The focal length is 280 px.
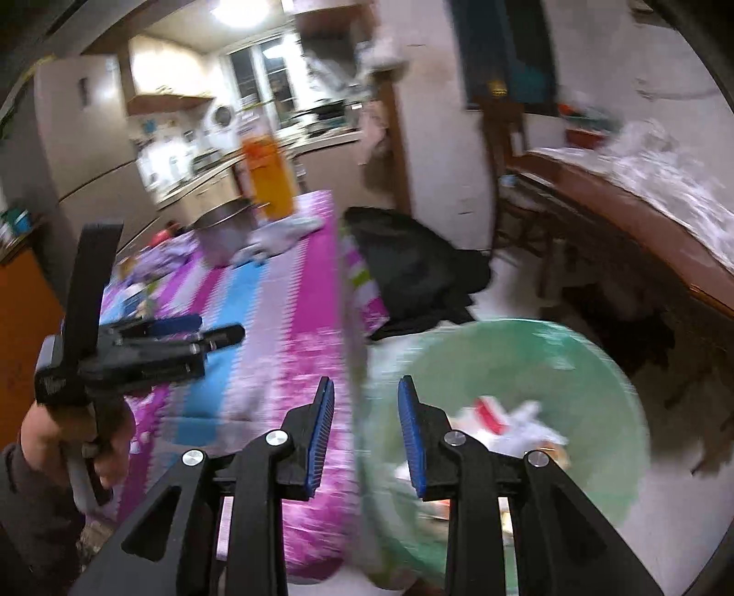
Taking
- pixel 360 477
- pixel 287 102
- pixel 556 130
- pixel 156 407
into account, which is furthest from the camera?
pixel 287 102

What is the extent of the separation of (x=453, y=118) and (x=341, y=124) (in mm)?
948

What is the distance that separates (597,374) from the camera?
20.3cm

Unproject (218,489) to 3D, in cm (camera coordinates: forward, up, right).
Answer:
(6.3, -5.2, -4.4)

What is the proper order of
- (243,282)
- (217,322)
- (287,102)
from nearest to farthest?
(217,322), (243,282), (287,102)

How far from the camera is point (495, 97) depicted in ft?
3.736

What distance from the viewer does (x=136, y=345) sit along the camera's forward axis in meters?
0.126

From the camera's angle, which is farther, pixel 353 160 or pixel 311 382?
pixel 353 160

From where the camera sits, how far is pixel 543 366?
0.253 m

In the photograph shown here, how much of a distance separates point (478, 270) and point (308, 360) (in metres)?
1.407

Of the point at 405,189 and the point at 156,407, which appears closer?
the point at 156,407

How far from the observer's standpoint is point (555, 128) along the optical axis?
3.930 feet

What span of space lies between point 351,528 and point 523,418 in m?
0.242

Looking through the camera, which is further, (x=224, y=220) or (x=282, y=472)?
(x=224, y=220)

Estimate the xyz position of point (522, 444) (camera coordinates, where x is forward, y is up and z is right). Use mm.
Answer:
(255, -146, 173)

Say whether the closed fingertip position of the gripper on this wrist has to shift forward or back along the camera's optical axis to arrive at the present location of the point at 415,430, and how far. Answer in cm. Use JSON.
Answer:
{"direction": "back", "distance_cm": 4.4}

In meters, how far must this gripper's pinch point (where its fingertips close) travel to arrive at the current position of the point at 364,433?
0.109

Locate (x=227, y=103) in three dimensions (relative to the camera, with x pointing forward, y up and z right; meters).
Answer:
(2.404, 2.561, -1.702)

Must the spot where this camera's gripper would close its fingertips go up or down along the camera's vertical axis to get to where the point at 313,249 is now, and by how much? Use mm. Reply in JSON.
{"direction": "up", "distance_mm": 143}

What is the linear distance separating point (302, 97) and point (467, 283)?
3034 mm

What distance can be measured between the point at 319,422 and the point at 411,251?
1346 mm

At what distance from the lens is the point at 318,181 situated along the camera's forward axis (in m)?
1.563

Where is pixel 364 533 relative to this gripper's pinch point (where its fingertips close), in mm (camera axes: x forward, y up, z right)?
(35, -129, -4)

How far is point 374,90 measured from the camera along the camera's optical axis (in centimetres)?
112.2

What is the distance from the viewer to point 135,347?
122 millimetres

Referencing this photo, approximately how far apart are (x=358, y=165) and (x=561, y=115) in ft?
4.650

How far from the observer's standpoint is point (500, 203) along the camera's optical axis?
131.4 centimetres
